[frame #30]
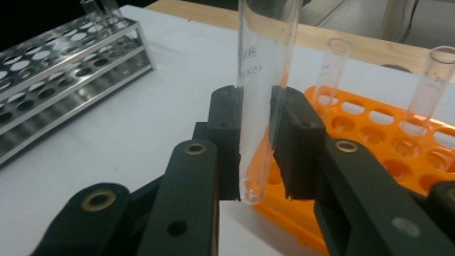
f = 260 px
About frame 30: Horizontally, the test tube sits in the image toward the right.
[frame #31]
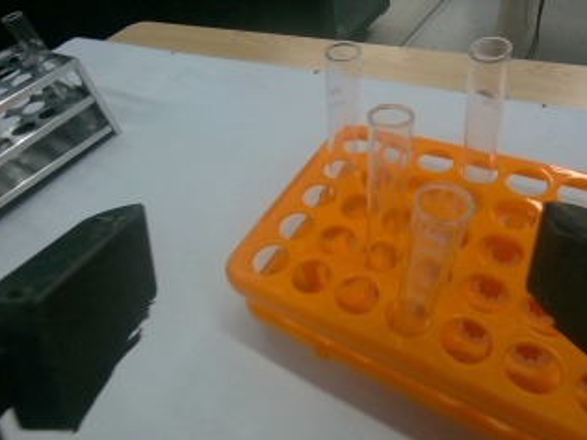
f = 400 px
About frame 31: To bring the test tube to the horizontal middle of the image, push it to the left.
